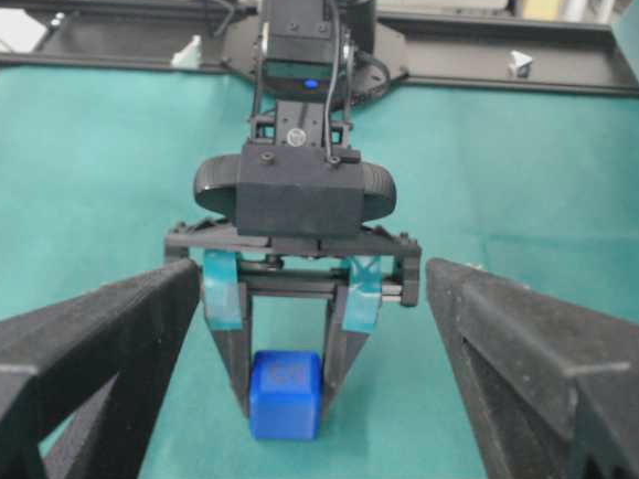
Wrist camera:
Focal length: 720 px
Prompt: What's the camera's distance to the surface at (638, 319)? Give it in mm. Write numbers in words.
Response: Five hundred twenty-five millimetres.

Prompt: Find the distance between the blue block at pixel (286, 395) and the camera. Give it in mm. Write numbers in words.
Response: Three hundred eighty-eight millimetres.

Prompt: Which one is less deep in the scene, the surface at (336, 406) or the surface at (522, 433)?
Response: The surface at (522, 433).

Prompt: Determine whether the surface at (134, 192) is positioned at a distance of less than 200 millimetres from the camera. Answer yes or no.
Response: No.

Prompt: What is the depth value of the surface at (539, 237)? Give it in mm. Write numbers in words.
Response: Five hundred eighty-six millimetres.

